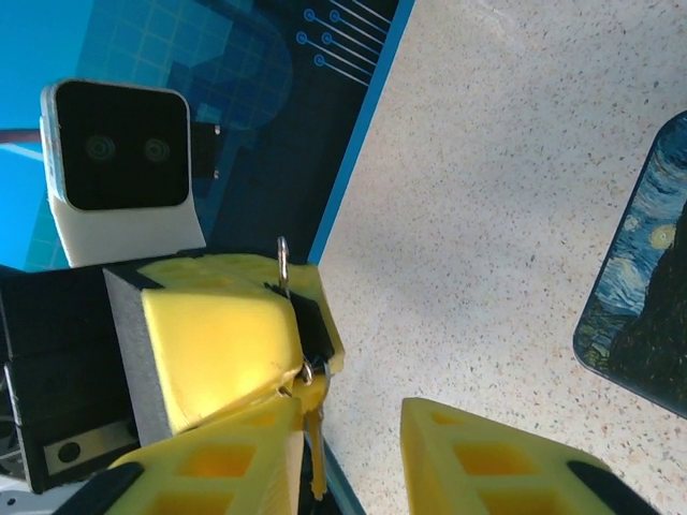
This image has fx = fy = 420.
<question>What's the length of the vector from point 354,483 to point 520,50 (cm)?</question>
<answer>47.7 cm</answer>
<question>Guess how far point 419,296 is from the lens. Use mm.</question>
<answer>444 mm</answer>
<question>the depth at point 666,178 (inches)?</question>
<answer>7.5 in</answer>
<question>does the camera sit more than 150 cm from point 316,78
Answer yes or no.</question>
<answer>No</answer>
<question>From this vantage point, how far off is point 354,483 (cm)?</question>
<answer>45.3 cm</answer>
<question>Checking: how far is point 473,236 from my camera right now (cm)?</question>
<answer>39.7 cm</answer>
